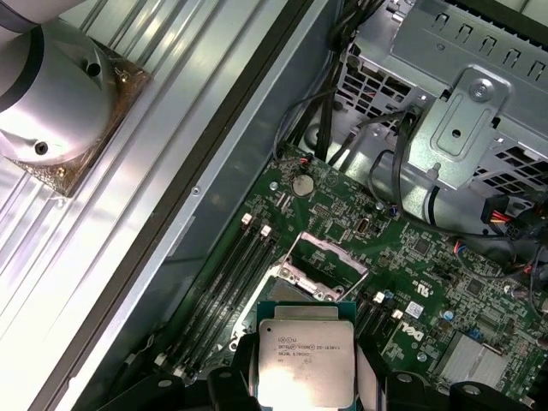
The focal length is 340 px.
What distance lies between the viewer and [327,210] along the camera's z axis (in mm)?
319

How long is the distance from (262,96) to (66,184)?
10.80 inches

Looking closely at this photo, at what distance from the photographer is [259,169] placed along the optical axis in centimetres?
32.0

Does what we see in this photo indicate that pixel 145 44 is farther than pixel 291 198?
Yes

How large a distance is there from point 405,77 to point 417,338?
0.223 meters

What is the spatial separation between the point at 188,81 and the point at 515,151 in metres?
0.308

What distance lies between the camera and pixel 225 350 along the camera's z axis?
312 mm

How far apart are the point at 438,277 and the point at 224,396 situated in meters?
0.267

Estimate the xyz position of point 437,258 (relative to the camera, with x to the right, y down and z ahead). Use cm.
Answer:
(15.1, 4.2, 30.9)

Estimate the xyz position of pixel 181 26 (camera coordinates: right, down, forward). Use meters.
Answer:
(-0.100, -0.205, 0.371)

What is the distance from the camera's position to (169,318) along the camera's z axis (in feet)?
1.040

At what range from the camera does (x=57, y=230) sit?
1.172ft

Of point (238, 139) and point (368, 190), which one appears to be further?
point (368, 190)

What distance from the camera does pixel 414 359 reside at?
30.2 cm

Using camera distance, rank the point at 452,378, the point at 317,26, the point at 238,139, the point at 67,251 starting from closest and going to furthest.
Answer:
the point at 238,139
the point at 317,26
the point at 452,378
the point at 67,251

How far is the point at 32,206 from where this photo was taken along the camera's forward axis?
0.362 metres

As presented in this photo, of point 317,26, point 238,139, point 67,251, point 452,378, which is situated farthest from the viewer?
point 67,251

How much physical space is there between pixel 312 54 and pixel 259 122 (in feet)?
0.262

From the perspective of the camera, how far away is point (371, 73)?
0.859 feet

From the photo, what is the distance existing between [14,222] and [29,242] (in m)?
0.029

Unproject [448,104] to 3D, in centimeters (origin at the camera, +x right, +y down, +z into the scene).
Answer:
(12.5, -7.7, 24.0)

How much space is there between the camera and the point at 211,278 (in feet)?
1.038

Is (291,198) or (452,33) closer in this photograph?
(452,33)
